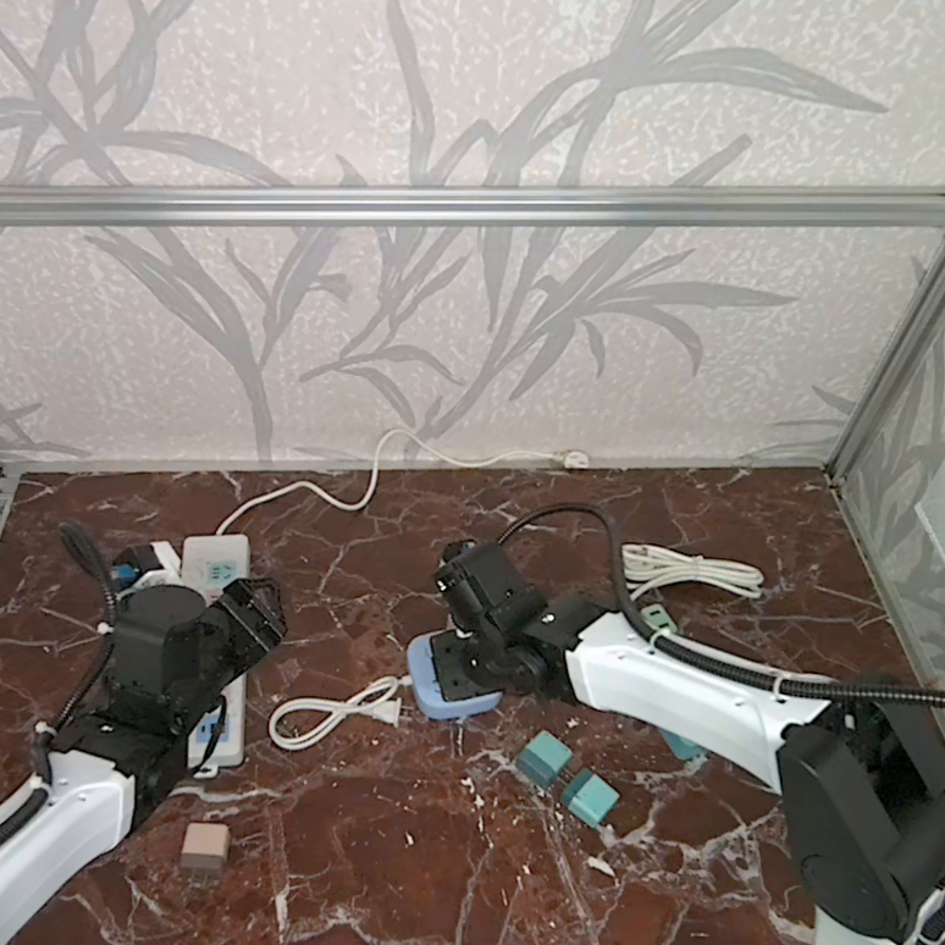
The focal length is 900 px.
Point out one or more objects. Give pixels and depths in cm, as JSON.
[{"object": "white power strip cable", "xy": [573, 460], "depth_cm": 125.9}]
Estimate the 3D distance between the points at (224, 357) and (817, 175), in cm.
71.6
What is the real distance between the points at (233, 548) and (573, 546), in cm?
43.7
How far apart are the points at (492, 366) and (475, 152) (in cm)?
29.4
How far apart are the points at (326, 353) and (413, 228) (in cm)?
20.5
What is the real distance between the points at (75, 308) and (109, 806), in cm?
70.5
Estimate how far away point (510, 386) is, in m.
1.203
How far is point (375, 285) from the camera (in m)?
1.076
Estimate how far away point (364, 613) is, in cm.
109.5
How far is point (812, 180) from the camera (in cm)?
97.8
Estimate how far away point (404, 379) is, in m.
1.182
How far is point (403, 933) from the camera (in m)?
0.856
